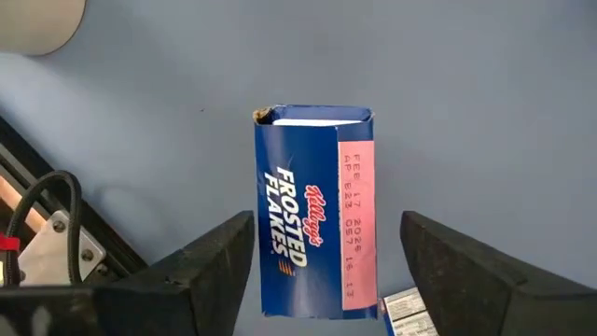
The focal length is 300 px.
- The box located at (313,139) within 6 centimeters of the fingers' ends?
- Yes
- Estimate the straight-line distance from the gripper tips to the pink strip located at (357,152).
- The pink strip located at (357,152) is 3.1 centimeters away.
